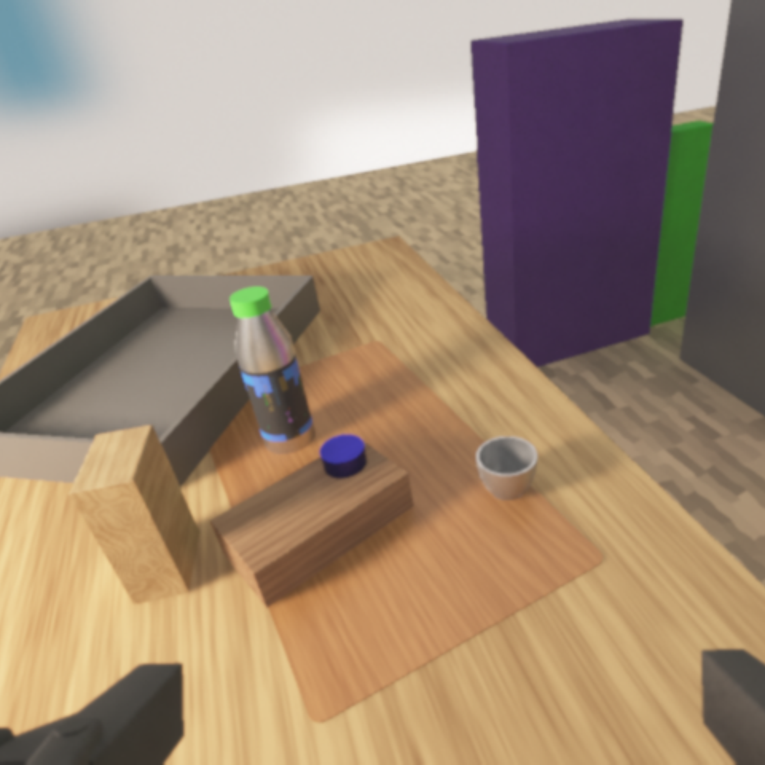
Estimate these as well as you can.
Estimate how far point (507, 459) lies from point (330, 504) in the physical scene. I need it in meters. approx. 0.15 m
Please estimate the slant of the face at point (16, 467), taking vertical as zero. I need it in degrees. approx. 0°
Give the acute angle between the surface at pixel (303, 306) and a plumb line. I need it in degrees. approx. 0°
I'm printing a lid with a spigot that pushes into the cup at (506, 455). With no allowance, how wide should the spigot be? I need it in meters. approx. 0.04 m
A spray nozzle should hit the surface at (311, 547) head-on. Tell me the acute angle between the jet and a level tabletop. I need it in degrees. approx. 1°
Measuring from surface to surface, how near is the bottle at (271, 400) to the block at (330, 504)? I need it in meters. approx. 0.06 m
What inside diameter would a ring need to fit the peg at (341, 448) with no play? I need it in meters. approx. 0.03 m
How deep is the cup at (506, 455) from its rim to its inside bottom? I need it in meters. approx. 0.03 m
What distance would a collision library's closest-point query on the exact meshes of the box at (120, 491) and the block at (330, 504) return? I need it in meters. approx. 0.02 m
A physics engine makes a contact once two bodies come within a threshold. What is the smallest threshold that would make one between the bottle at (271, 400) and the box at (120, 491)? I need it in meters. approx. 0.10 m
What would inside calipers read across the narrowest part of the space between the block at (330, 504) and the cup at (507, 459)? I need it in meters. approx. 0.05 m
